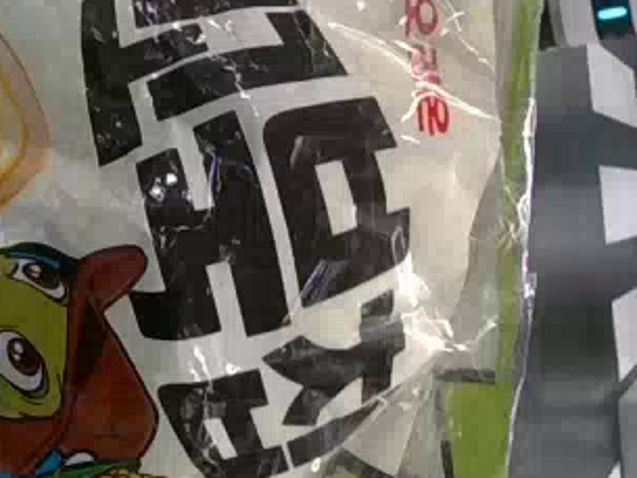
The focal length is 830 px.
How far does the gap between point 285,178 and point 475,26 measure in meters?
0.054

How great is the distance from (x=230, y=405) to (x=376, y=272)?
37mm

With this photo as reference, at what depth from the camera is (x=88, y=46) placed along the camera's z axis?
0.156m

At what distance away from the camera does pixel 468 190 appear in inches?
6.50

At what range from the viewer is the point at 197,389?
0.155 metres

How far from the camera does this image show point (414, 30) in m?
0.166

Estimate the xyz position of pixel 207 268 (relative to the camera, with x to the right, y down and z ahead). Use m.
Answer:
(-0.020, 0.005, 0.152)

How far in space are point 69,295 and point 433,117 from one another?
0.255 ft

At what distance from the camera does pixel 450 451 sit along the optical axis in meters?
0.178

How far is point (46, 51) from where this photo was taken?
0.156 metres

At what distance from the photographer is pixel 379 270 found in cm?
16.1

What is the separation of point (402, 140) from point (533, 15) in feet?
0.147

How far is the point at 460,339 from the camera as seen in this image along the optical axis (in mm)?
172

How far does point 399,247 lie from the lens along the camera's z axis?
6.36 inches

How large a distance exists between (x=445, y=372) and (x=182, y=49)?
8.5 centimetres

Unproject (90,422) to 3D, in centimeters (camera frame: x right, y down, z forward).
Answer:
(-4.4, 3.5, 16.1)

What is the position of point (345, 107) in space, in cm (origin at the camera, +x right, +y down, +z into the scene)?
(0.5, -2.6, 15.8)
